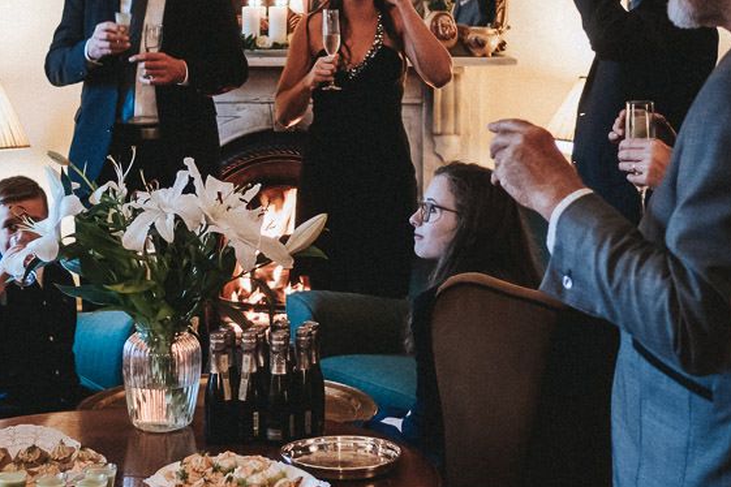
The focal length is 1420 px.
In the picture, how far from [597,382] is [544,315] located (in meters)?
0.17

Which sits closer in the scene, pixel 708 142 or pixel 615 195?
pixel 708 142

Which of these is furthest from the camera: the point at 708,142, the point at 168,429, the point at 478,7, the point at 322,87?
the point at 478,7

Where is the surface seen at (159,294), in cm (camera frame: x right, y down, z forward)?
(-38, 10, 261)

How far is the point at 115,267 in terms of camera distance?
2601mm

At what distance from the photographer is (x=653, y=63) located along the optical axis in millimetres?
3453

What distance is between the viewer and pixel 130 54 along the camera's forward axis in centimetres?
399

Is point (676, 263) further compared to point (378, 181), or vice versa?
point (378, 181)

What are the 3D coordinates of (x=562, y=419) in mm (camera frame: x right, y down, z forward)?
(326, 297, 2469)

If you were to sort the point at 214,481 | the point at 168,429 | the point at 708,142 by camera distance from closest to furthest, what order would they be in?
the point at 708,142 < the point at 214,481 < the point at 168,429

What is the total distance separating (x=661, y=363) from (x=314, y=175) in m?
2.84

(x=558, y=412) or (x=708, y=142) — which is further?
(x=558, y=412)

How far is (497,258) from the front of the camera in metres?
3.26

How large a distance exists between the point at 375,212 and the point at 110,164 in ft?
2.93

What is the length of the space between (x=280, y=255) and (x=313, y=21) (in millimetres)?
1820

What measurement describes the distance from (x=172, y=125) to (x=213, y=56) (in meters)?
0.25

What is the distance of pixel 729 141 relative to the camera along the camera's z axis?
4.99 feet

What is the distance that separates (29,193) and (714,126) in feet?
8.25

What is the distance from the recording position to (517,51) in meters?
6.36

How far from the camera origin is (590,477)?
2545mm

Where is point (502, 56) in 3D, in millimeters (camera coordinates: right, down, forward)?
(576, -802, 6193)

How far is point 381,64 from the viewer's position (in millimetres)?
4416

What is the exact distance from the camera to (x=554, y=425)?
246cm
